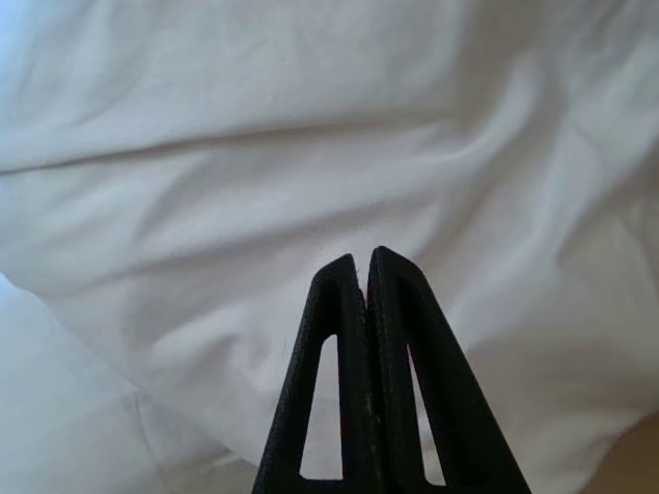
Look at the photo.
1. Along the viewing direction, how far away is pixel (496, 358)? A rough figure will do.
Estimated at 0.25 meters.
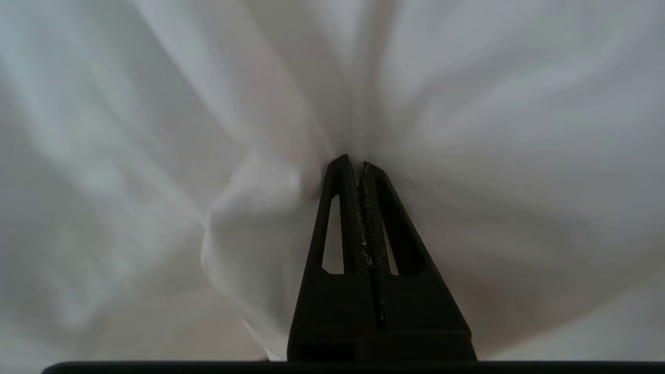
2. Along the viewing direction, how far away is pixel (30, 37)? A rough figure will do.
Estimated at 0.09 meters.
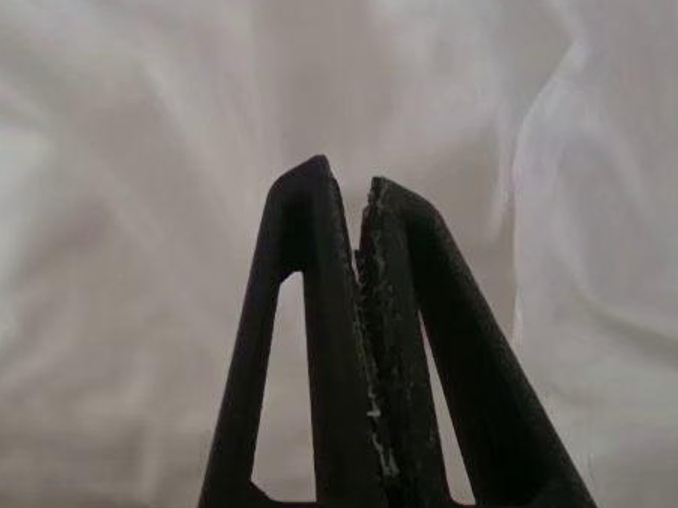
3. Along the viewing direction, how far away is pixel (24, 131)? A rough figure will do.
Estimated at 0.30 meters.
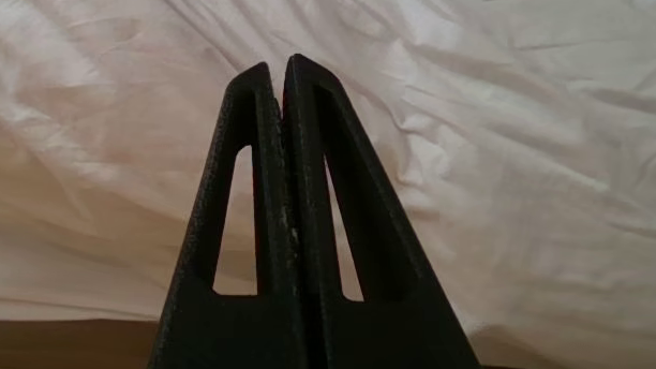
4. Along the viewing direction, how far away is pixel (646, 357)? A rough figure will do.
Estimated at 0.43 meters.
